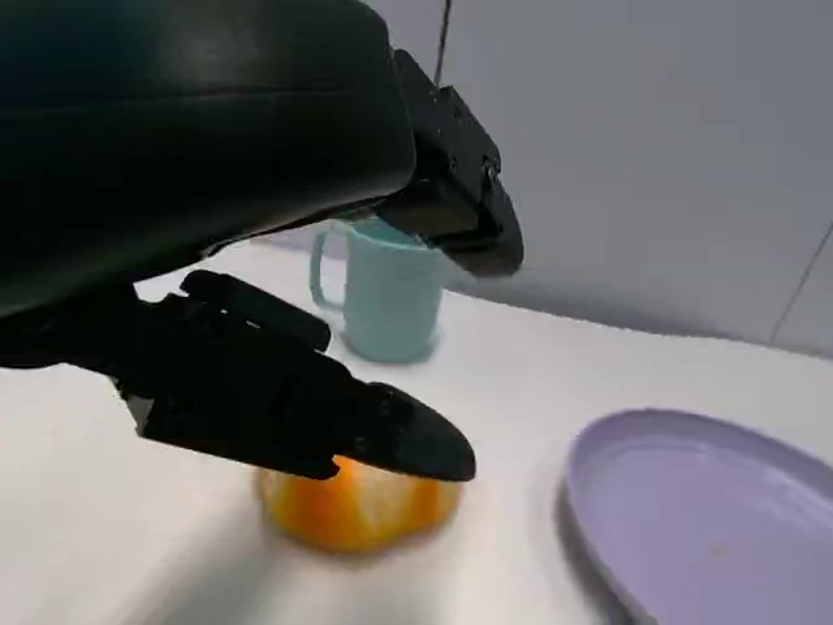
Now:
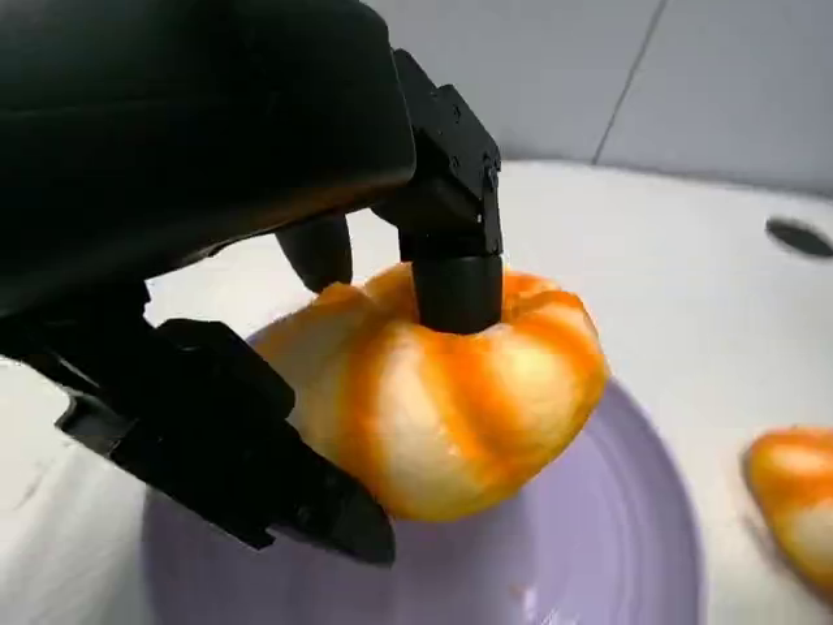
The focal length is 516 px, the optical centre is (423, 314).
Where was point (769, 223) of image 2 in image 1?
out of view
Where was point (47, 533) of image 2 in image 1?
[481, 522]
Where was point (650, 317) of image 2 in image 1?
out of view
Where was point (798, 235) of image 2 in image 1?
out of view
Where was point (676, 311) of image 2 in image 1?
out of view
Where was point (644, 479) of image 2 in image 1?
out of view
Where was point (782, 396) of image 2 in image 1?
out of view
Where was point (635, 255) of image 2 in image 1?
out of view
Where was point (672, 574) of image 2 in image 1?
out of view
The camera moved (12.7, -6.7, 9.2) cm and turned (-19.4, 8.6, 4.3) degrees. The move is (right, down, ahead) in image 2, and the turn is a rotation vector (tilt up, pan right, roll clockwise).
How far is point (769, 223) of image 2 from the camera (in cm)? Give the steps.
Match in image 1: out of view, so can't triangulate
Estimated depth ≈ 39.6 cm
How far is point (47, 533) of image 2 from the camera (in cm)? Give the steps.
Match in image 1: (481, 522)
Lens distortion: small
With the camera's turn undone = (481, 522) rotated by (19.4, -8.6, -4.3) degrees = (409, 335)
Disparity in x = 409 - 47 = 362 px
Pixels from centre = 409 - 423 = -14 px
Depth = (focal length · move right - pixels from centre · move ahead) / disparity = (516 · 12.7 - (-14) · 9.2) / 362 = (6553.2 - (-128.8)) / 362 = 6682 / 362 = 18.5 cm
